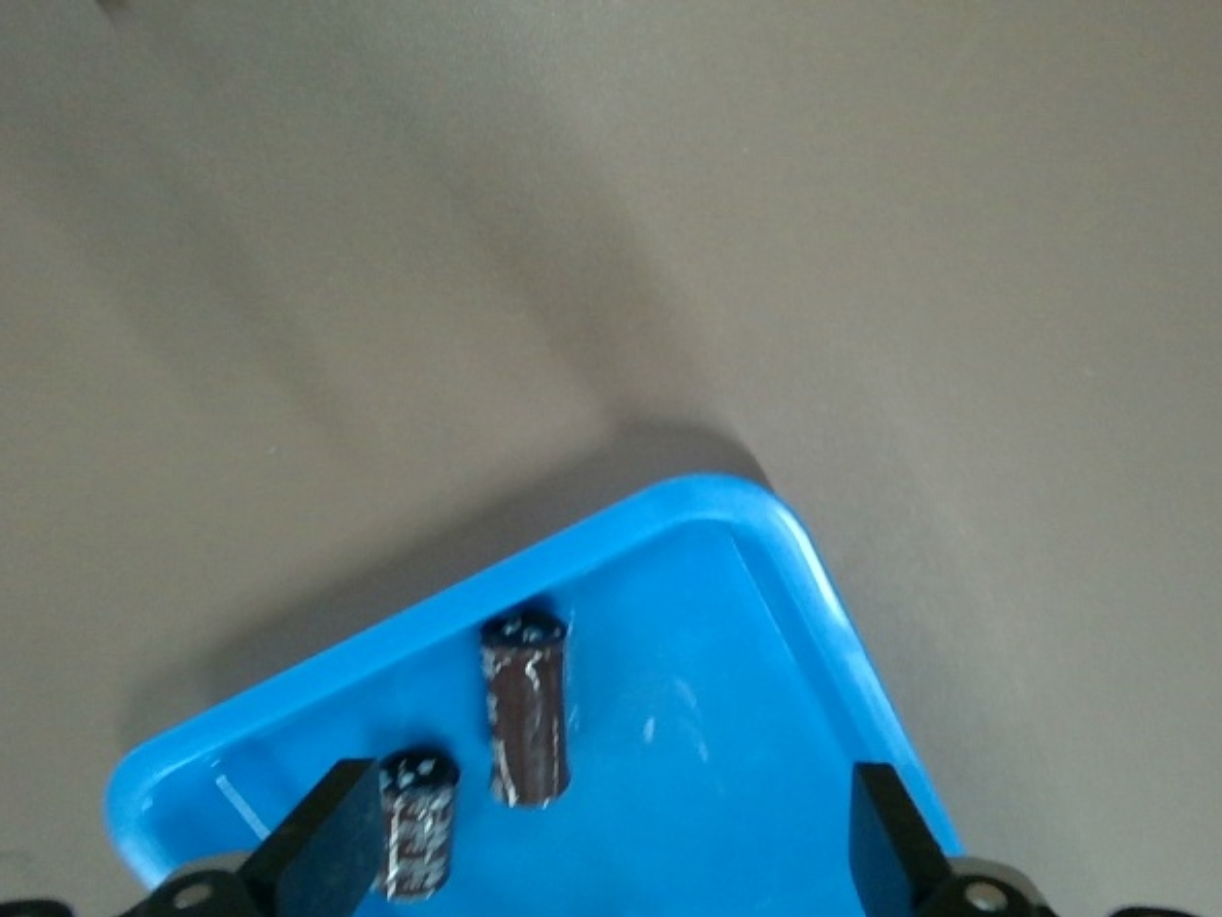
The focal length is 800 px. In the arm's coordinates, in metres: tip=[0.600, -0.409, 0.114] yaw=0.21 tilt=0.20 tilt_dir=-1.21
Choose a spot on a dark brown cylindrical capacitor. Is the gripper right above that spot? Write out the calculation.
Dark brown cylindrical capacitor: pixel (520, 643)
Spot straight below the gripper: (625, 584)
Error right in the image ≈ -0.034 m
Error up in the image ≈ -0.010 m
Image right, in the arm's axes = (cos(yaw), sin(yaw)) = (cos(0.21), sin(0.21)) = (0.978, 0.208)
Image up, in the arm's axes = (-sin(yaw), cos(yaw)) = (-0.208, 0.978)
Move = error right × image right + error up × image up = -0.034 × (0.978, 0.208) + (-0.010) × (-0.208, 0.978) = (-0.031, -0.017) m
New position = tip + move = (0.600, -0.409) + (-0.031, -0.017) = (0.569, -0.426) m
Distance to move = √((-0.031)² + (-0.017)²) = 0.035 m
Lined up (within 0.02 m)? 0.035 ≥ 0.02, so no
